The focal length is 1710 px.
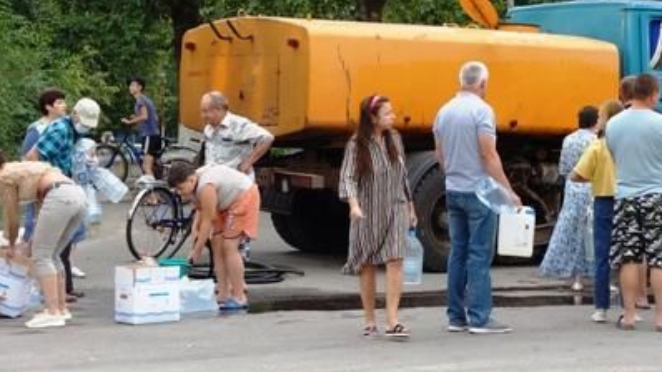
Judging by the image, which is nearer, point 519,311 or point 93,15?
point 519,311

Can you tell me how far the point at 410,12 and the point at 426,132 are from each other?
9590 millimetres

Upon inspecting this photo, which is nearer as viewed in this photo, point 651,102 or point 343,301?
point 651,102

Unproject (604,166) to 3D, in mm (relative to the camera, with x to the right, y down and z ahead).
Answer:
(1988, -138, 12339)

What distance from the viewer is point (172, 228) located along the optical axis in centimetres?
1667

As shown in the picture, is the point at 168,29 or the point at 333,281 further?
the point at 168,29

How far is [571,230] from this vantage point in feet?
47.3

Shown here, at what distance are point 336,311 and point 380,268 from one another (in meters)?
1.55

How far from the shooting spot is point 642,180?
38.2 feet

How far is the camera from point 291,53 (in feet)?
52.6

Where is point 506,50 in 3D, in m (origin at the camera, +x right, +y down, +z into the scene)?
(1.74, -1.35, 16.88)

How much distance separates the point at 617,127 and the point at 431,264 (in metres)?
5.25

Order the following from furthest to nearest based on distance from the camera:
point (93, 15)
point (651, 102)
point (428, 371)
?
1. point (93, 15)
2. point (651, 102)
3. point (428, 371)

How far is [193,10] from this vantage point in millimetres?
30853

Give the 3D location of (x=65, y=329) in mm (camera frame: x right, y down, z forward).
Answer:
(-1854, 1005, 12053)

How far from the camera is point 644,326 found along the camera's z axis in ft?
39.8

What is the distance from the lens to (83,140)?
14.6 meters

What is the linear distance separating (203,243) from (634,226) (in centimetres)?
327

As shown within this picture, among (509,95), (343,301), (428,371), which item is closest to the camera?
(428,371)

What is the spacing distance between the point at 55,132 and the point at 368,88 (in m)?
3.48

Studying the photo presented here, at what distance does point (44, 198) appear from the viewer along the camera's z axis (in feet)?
39.2

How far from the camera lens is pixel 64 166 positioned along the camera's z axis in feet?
45.5

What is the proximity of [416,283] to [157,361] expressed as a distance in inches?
206
